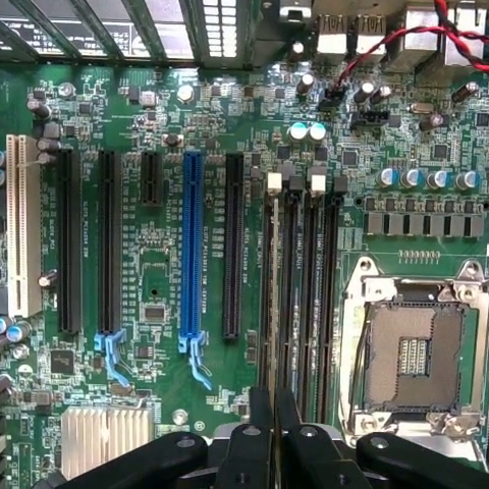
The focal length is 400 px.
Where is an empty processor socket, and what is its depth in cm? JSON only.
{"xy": [416, 357], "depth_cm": 21.0}
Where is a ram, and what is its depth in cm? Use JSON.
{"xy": [271, 306], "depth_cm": 20.6}
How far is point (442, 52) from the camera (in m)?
0.17
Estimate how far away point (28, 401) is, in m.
0.21
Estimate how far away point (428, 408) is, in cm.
21.0
